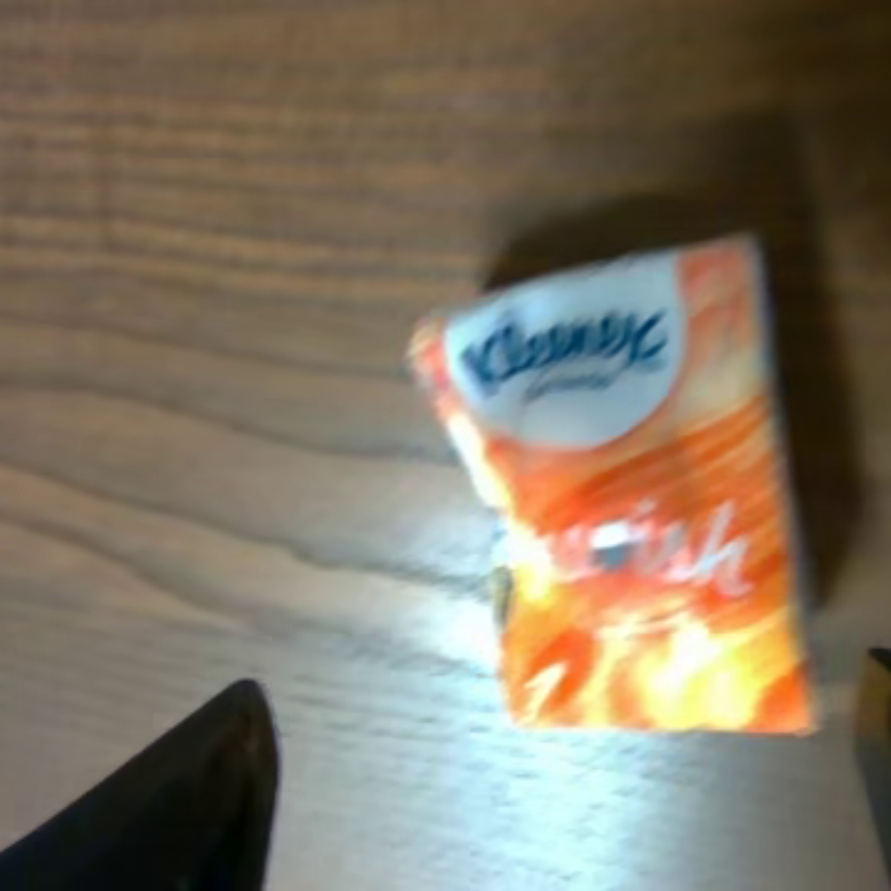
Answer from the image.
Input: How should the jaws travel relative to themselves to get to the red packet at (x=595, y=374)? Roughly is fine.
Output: Looks like 1 cm right, 3 cm up and 4 cm forward.
